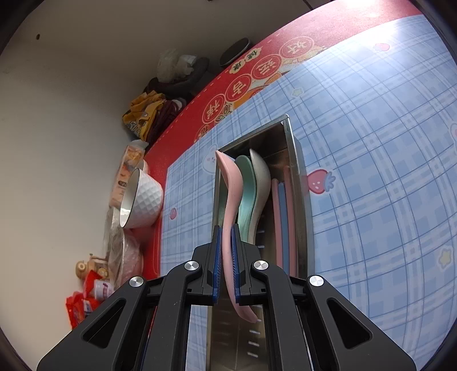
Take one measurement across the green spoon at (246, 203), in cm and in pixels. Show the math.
Actual size ≈ 7.8 cm
Edge pixels: (244, 155), (248, 231)
Apparent size = √((248 - 244)² + (231 - 155)²) = 76 px
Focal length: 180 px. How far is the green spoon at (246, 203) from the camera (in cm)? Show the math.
Distance = focal length × actual size / apparent size = 180 × 7.8 / 76 = 18.5 cm
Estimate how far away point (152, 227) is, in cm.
39.7
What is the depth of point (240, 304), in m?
0.07
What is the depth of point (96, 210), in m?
0.59
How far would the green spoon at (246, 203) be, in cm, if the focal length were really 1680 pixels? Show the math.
Distance = focal length × actual size / apparent size = 1680 × 7.8 / 76 = 172.4 cm
